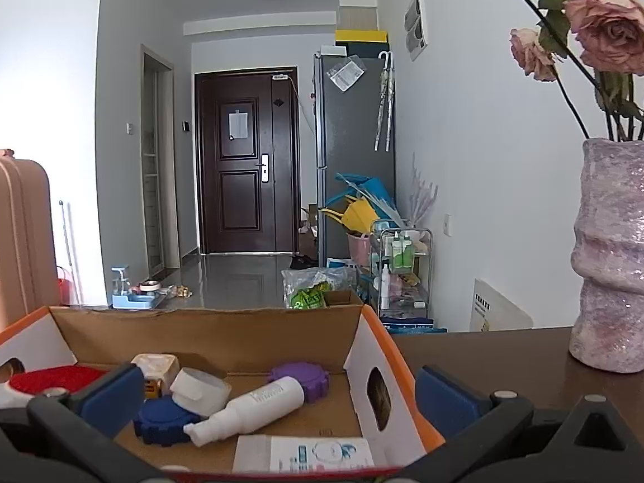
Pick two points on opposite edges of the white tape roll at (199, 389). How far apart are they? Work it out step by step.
True size: about 4.4 cm
Opposite edges: (174, 379), (225, 405)
Apparent size = sqrt((225 - 174)^2 + (405 - 379)^2) = 57 px
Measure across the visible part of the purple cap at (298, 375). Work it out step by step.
True size: about 4.9 cm
Opposite edges: (280, 365), (328, 391)
Apparent size = sqrt((328 - 280)^2 + (391 - 365)^2) = 55 px
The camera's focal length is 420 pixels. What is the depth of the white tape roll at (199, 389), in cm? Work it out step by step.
Depth = focal length * true size / apparent size = 420 * 4.4 / 57 = 32.4 cm
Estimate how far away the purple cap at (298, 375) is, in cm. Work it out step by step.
Depth = focal length * true size / apparent size = 420 * 4.9 / 55 = 37.4 cm
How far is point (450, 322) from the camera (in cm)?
159.3
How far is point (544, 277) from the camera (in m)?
0.877
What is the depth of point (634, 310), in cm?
31.1
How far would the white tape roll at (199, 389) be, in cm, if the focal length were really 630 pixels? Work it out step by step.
Depth = focal length * true size / apparent size = 630 * 4.4 / 57 = 48.6 cm
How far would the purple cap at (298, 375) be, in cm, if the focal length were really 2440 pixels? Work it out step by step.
Depth = focal length * true size / apparent size = 2440 * 4.9 / 55 = 217.4 cm
